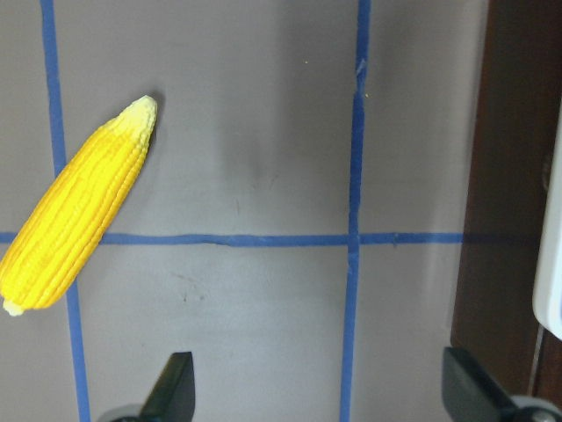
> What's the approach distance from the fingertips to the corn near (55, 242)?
0.127 m
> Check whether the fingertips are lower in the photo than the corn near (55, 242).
yes
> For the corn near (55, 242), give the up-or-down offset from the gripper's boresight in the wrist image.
up: 0.023 m
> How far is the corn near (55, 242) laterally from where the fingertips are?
left: 0.172 m
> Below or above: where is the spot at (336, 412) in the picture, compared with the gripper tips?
below
